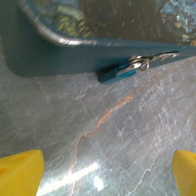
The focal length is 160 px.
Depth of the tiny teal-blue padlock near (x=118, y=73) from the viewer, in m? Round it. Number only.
0.13
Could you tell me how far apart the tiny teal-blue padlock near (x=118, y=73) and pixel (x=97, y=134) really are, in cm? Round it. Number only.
6
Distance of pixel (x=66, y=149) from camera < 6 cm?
No
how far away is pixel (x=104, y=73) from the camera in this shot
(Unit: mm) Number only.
149
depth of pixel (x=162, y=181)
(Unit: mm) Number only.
190
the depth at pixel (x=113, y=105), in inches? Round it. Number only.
6
